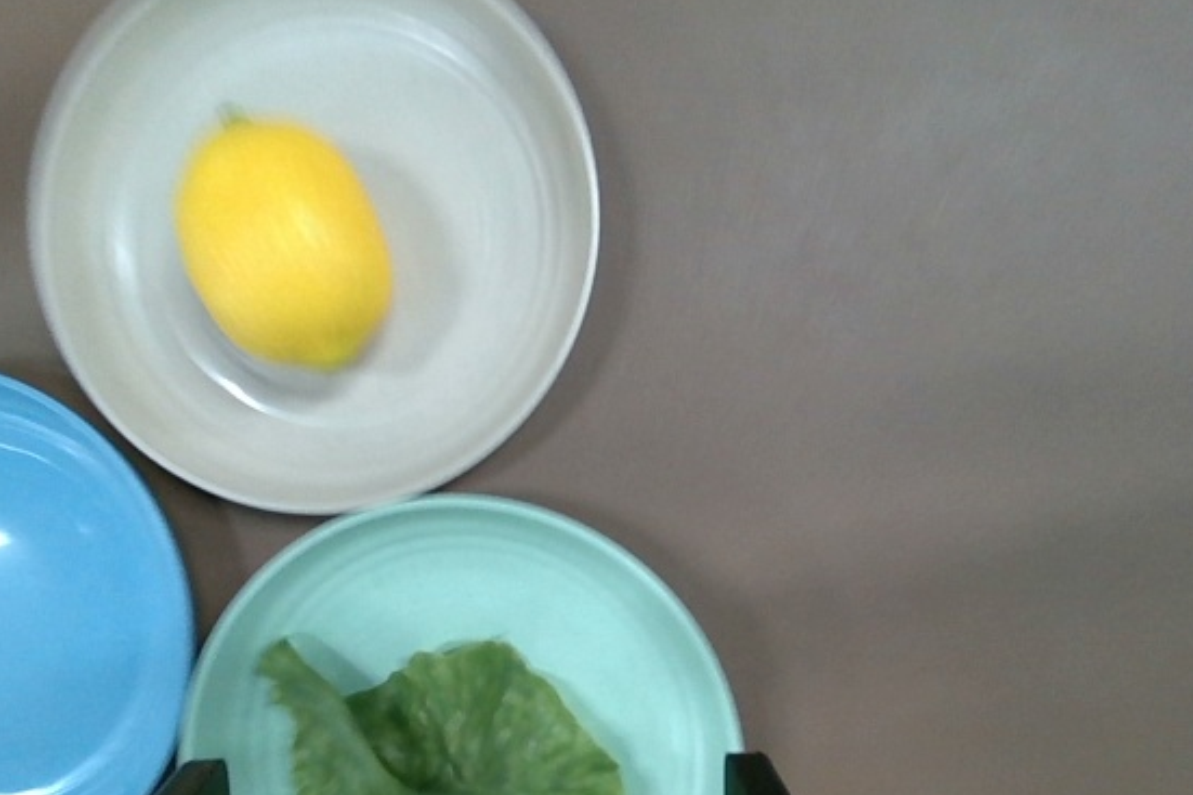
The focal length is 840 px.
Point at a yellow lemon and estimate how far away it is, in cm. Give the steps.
Pixel: (282, 243)
Endpoints: (223, 125), (343, 365)
Size in the image = √((343 − 223)² + (365 − 125)²) = 268 px
Actual size ≈ 7.9 cm
Depth = focal length × actual size ÷ size in the image = 840 × 7.9 ÷ 268 = 24.8 cm
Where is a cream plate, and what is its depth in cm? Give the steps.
Pixel: (373, 42)
Endpoints: (29, 226), (598, 226)
Size in the image = 598 − 29 = 569 px
Actual size ≈ 19.7 cm
Depth = focal length × actual size ÷ size in the image = 840 × 19.7 ÷ 569 = 29.1 cm
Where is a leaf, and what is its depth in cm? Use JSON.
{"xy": [455, 778], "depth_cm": 28.7}
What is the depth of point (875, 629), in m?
0.29
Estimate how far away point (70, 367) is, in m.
0.29
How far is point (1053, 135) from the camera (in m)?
0.28
